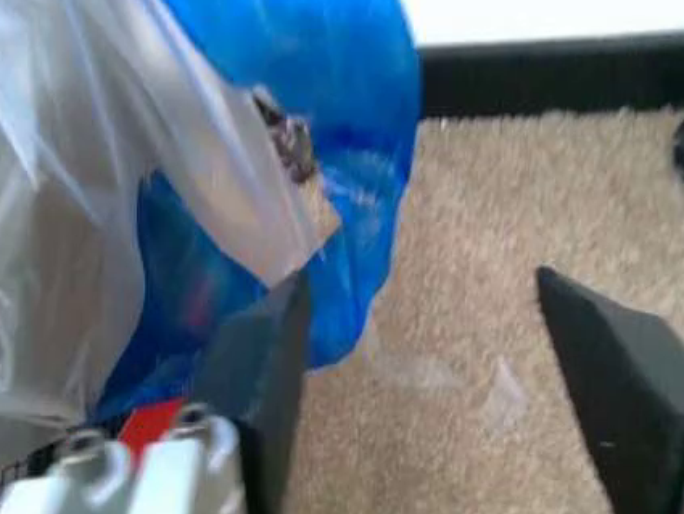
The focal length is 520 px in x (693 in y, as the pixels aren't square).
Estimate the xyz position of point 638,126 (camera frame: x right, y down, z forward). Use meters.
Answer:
(0.227, -0.075, 0.392)

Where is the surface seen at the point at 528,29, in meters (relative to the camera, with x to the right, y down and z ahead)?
(0.126, -0.114, 0.354)

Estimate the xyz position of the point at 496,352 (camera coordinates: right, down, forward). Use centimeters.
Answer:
(10.1, 4.7, 33.4)

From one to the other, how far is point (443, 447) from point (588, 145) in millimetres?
213

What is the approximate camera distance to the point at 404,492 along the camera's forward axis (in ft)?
1.002

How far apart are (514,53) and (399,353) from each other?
0.569 ft

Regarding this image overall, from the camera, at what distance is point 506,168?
402 mm

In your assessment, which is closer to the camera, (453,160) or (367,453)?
(367,453)

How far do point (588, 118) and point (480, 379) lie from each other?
191 mm

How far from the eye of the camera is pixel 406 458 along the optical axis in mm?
315

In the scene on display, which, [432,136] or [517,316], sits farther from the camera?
[432,136]

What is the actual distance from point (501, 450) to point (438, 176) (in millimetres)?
172

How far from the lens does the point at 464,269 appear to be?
0.368 metres

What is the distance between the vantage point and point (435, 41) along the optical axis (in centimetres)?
36.8

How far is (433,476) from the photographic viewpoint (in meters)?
0.307

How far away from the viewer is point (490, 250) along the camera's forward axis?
1.216 ft

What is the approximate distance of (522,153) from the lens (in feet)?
1.330

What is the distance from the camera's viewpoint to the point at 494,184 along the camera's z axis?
1.300ft

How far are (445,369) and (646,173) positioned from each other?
0.617 ft

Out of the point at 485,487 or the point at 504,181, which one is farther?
the point at 504,181

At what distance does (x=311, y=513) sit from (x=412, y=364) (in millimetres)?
96
